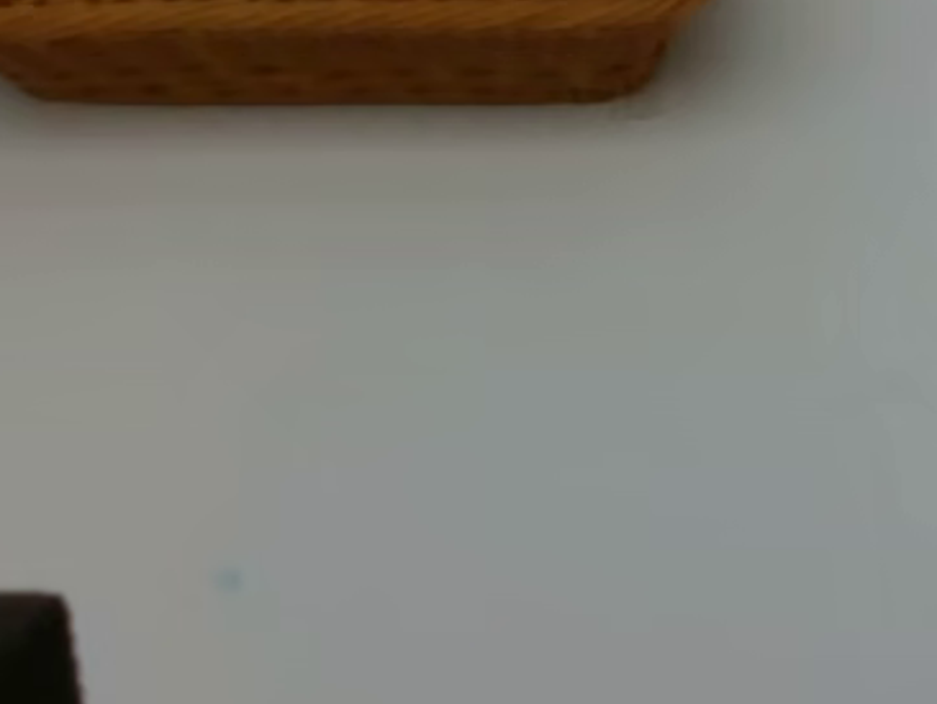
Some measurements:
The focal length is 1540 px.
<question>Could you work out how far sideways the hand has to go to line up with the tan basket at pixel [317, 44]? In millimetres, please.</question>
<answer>Left: 111 mm.</answer>
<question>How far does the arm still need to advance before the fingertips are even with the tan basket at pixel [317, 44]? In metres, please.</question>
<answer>0.403 m.</answer>
